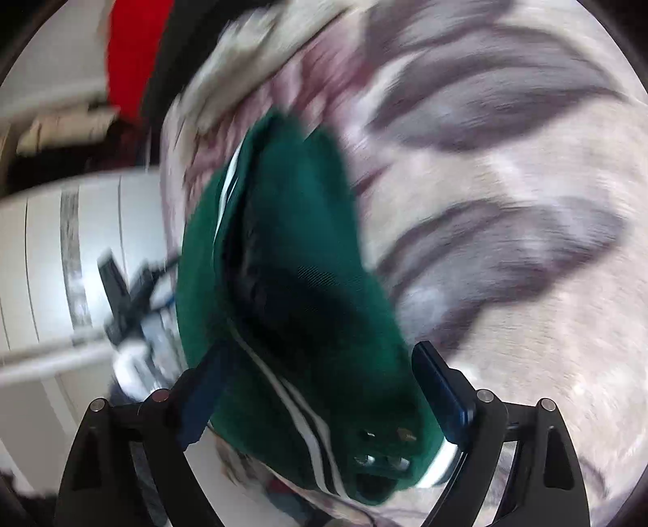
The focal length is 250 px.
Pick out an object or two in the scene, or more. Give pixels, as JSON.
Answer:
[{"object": "green garment", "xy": [292, 251]}]

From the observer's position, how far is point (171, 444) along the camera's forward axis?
0.152 feet

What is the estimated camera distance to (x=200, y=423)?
0.072 meters

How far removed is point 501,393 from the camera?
4.65 inches

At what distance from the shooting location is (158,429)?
0.051m

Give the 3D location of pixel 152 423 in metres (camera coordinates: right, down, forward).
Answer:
(-0.052, 0.045, 0.052)

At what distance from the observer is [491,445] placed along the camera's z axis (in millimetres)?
44

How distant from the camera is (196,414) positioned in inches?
2.78

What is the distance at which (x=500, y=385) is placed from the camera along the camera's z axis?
4.71 inches

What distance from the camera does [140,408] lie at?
5.7 cm
